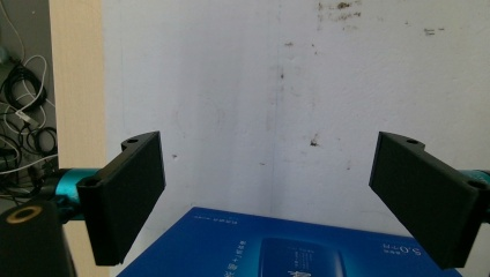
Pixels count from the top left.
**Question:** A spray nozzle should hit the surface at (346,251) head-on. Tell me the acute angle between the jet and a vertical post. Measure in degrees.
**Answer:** 90°

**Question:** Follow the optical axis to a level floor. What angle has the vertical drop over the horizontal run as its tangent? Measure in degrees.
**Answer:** 77°

